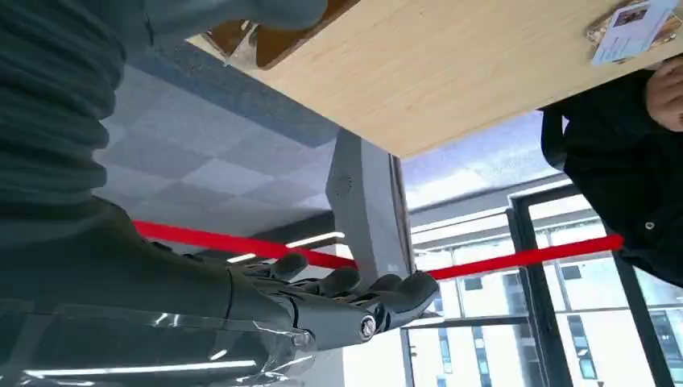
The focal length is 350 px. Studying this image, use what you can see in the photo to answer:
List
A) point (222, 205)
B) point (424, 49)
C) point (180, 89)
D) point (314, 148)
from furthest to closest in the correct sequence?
point (222, 205)
point (314, 148)
point (180, 89)
point (424, 49)

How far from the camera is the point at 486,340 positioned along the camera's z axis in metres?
3.384

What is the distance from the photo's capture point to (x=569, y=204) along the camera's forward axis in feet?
10.431

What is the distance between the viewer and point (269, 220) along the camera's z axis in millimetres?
3696

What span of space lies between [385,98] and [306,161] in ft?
6.453

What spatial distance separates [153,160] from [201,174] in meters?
0.336

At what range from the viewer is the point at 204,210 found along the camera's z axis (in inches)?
129.95

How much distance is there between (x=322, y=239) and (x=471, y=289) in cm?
166.6

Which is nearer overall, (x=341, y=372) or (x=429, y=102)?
(x=429, y=102)

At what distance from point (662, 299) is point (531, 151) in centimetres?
158.1

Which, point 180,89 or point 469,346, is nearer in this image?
point 180,89

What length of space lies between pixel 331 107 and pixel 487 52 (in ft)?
0.655

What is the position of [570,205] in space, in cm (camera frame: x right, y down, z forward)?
(209.5, 9.1, 316.9)

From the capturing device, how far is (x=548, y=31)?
1.192 ft

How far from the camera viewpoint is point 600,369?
8.976 ft

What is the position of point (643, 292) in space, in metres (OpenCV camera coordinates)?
(2.383, 0.760, 2.723)

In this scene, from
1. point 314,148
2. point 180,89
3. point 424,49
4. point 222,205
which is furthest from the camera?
point 222,205

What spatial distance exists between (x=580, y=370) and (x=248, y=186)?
3.100 m

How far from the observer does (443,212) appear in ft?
11.720

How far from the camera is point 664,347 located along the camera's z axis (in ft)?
8.432

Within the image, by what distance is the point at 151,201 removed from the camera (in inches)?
116.19

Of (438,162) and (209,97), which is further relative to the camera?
(438,162)

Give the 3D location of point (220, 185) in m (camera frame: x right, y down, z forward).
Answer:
(-0.949, -0.086, 2.711)
